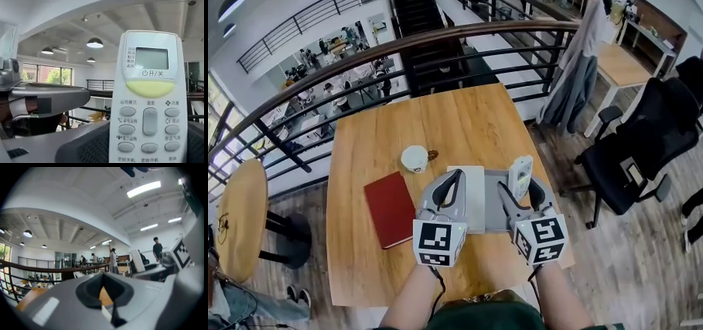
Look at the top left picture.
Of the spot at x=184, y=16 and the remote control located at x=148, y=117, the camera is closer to the remote control located at x=148, y=117.
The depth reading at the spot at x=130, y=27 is 15.8 feet.
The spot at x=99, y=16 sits 12.6 feet from the camera.
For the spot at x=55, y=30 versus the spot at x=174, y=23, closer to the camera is the spot at x=174, y=23.
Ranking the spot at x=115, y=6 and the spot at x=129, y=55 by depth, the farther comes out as the spot at x=115, y=6.
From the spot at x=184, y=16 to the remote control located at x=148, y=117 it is 14.6 feet.
